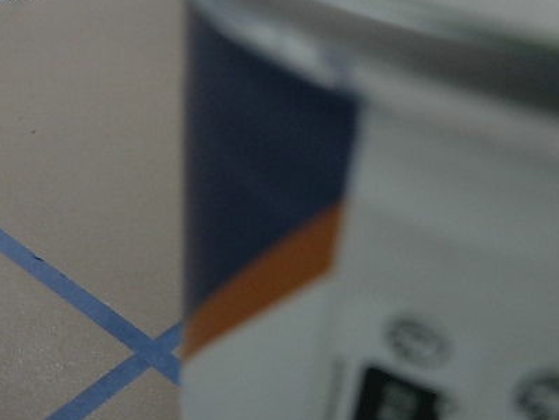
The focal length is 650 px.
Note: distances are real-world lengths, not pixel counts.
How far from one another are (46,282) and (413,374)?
0.243m

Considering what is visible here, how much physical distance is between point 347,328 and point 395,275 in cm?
1.2

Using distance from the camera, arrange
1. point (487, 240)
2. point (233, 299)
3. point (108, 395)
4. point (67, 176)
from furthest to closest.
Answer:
point (67, 176)
point (108, 395)
point (233, 299)
point (487, 240)

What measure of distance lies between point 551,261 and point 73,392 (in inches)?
8.38

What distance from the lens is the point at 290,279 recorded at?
0.377 ft

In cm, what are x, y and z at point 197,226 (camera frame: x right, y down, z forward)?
(-1.8, 0.4, 14.0)

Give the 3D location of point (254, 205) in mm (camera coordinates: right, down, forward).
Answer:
(-5, -1, 122)

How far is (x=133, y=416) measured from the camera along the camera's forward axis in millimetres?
257

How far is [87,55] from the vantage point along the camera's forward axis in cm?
51.2

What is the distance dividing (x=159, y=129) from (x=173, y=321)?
17.4 centimetres

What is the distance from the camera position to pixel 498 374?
0.102m

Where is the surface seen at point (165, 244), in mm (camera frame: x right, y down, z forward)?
(-59, 18, 339)

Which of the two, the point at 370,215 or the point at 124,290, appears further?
the point at 124,290

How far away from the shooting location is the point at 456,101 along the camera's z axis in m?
0.111

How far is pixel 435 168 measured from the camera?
0.107 metres

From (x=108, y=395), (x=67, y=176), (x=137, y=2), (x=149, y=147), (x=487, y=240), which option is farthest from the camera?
(x=137, y=2)

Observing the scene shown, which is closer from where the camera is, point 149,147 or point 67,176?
point 67,176

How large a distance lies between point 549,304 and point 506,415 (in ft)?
0.061

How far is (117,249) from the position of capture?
334 mm

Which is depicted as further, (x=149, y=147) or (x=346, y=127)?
(x=149, y=147)

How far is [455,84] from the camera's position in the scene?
0.370ft

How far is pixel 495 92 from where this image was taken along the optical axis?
0.368 feet
